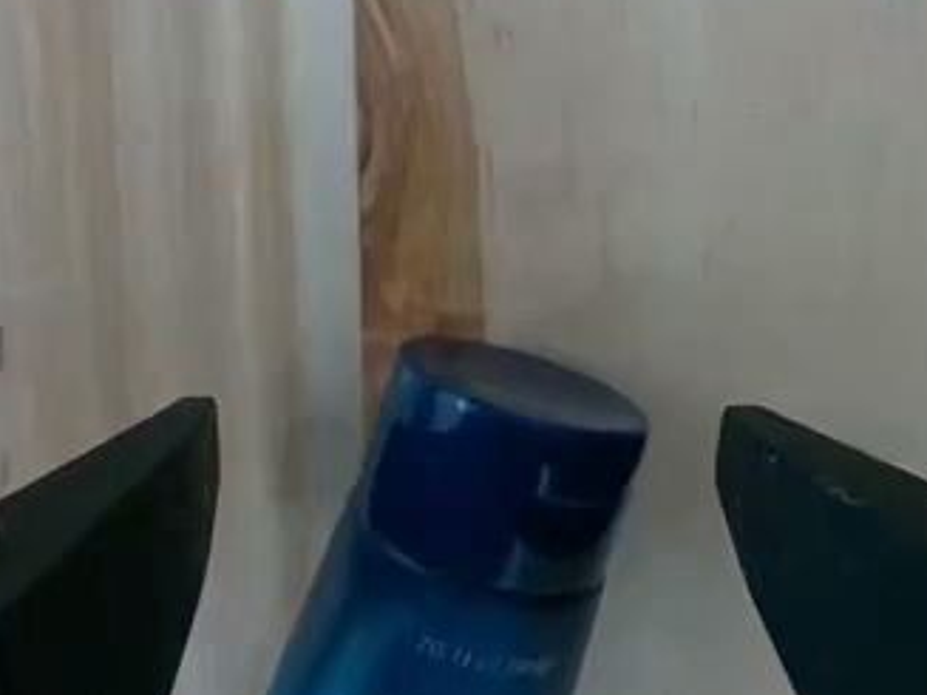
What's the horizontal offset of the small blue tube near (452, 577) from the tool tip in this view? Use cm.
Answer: 0.3 left
